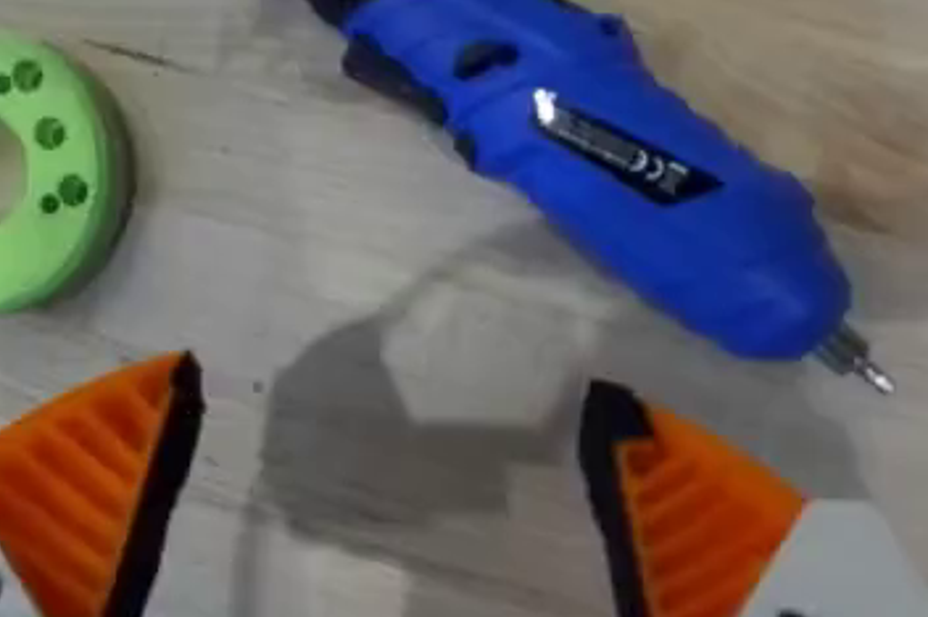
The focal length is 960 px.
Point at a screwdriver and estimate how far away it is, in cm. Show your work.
Location: (512, 67)
Edge pixels: (522, 191), (633, 43)
Apparent size = √((633 − 522)² + (191 − 43)²) = 185 px
True size ≈ 4.9 cm
Distance from the camera = focal length × true size ÷ apparent size = 960 × 4.9 ÷ 185 = 25.4 cm
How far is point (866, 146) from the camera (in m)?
0.278
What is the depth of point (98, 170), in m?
0.295
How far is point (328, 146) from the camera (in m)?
0.303
